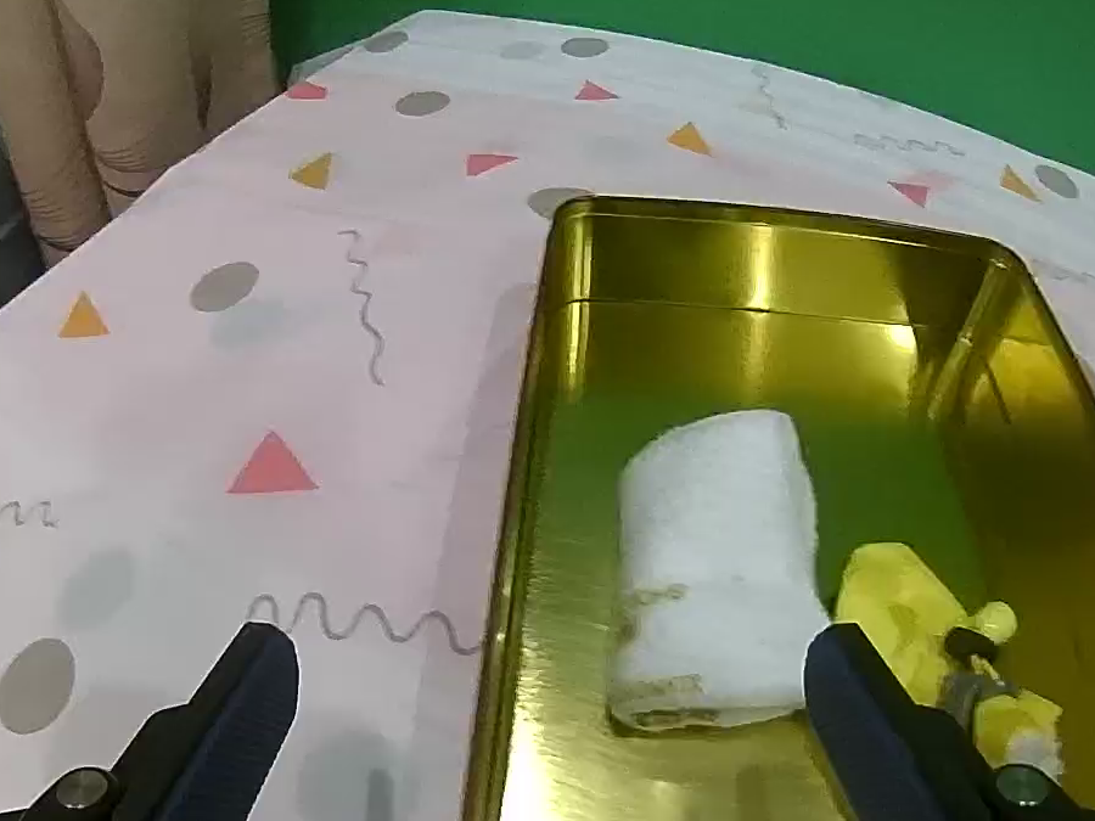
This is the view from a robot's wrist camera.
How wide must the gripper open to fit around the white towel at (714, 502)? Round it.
I'd say 5 centimetres.
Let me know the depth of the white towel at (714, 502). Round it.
18 centimetres, roughly.
